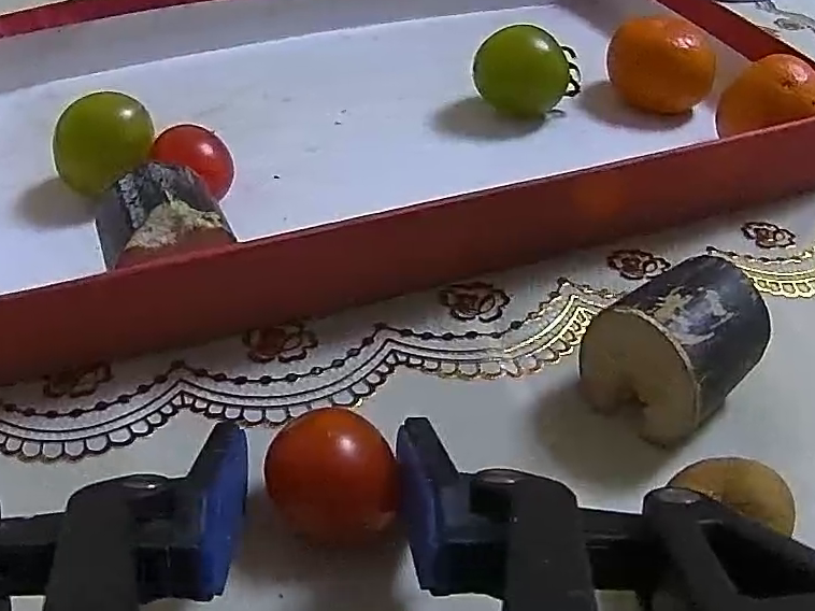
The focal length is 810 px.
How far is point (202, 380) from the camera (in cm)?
19.7
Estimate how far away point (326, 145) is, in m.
0.286
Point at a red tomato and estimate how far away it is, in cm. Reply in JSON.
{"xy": [330, 473], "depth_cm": 13.6}
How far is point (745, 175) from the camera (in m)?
0.232
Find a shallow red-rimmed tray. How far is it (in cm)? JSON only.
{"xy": [379, 182], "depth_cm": 26.5}
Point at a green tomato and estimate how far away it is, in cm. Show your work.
Location: (103, 133)
Opposite edges: (57, 169), (142, 107)
Apparent size = √((142 − 57)² + (169 − 107)²) = 105 px
Physical size ≈ 3.4 cm
Distance = focal length × physical size / apparent size = 810 × 3.4 / 105 = 26.2 cm
